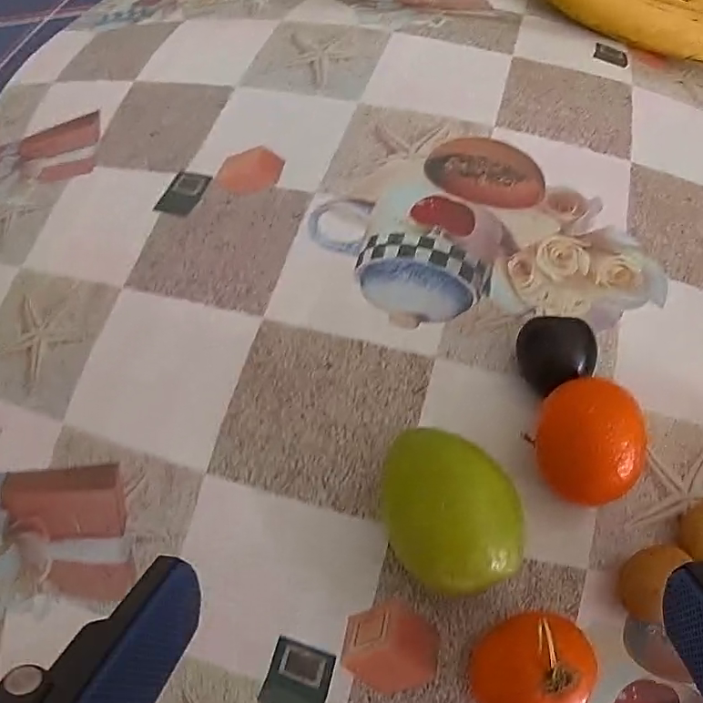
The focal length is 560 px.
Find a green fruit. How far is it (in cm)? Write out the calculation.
Position in the image: (450, 505)
Edges: (452, 433), (452, 594)
Size in the image = 594 - 433 = 161 px
Real size ≈ 4.5 cm
Depth = focal length × real size / size in the image = 560 × 4.5 / 161 = 15.7 cm
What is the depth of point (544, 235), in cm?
22.0
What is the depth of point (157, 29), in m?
0.26
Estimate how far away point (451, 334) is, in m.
0.20
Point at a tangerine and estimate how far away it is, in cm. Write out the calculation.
Position in the image: (591, 436)
Edges: (590, 377), (590, 505)
Size in the image = 505 - 377 = 128 px
Real size ≈ 3.9 cm
Depth = focal length × real size / size in the image = 560 × 3.9 / 128 = 17.1 cm
